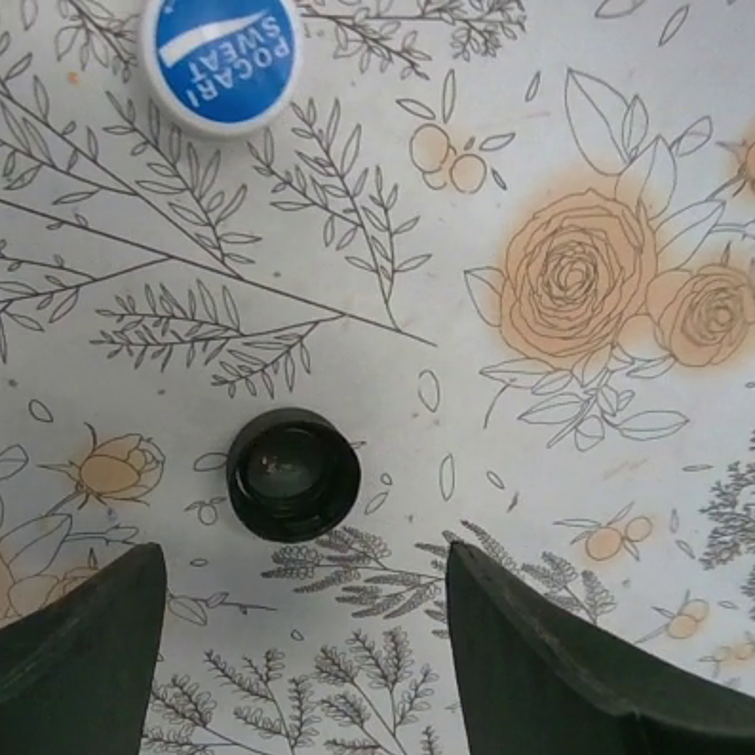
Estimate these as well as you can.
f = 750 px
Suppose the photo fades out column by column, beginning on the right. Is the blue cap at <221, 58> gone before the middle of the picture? No.
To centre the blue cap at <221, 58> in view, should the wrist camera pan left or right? Left.
